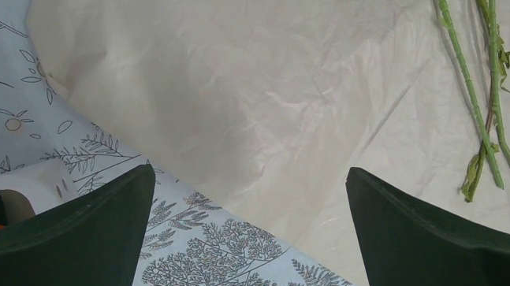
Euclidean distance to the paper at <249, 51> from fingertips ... 4.3 inches
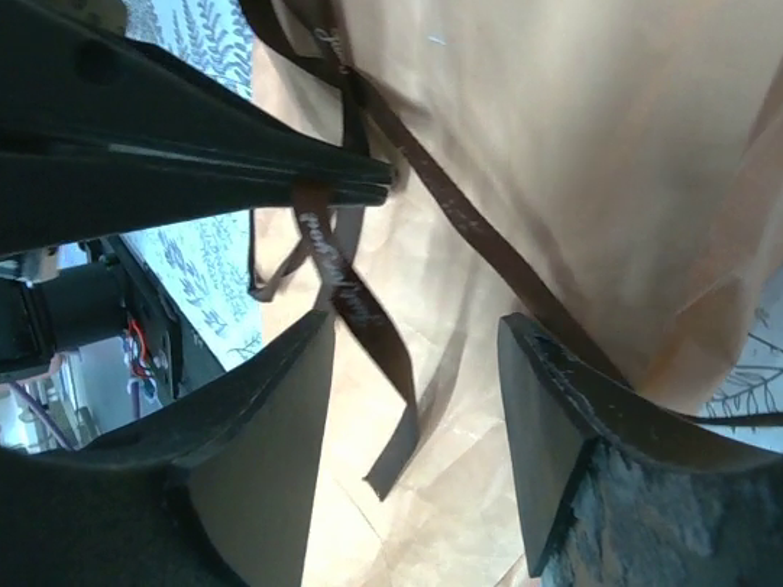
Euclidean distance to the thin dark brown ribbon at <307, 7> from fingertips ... 3.2 inches
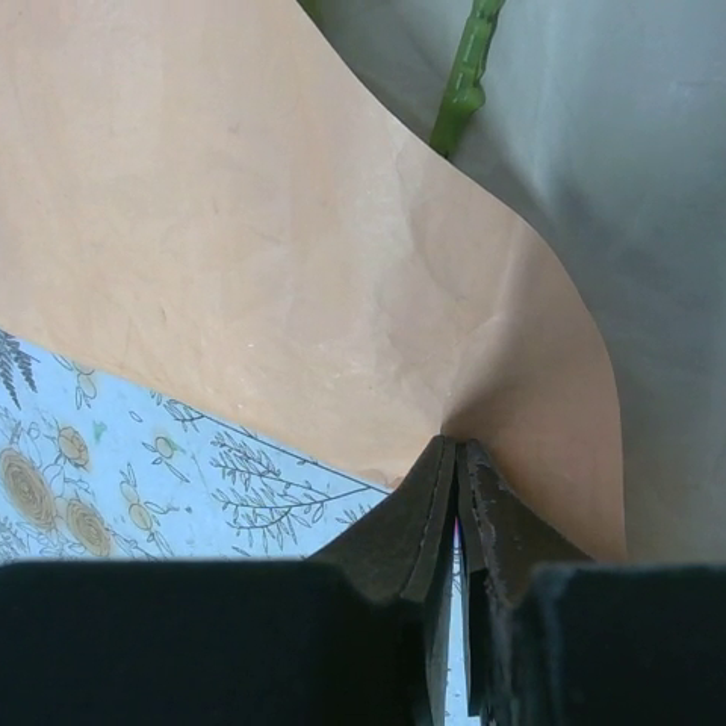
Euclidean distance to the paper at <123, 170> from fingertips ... 4.7 inches
